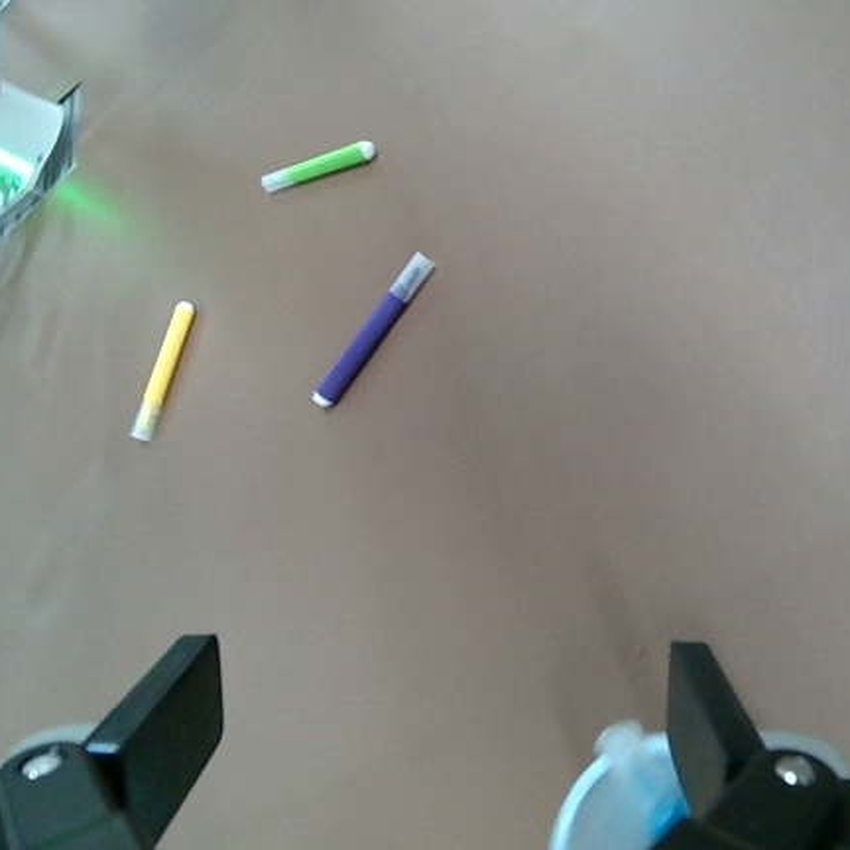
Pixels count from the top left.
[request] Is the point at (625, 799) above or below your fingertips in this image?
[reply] Below.
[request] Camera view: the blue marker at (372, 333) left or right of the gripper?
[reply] Left.
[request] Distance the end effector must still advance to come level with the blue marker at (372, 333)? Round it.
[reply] 39 centimetres.
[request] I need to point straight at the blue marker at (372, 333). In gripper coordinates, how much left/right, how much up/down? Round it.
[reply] 8 centimetres to the left; 5 centimetres up.
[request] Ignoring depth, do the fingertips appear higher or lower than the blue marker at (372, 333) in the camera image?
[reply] Lower.
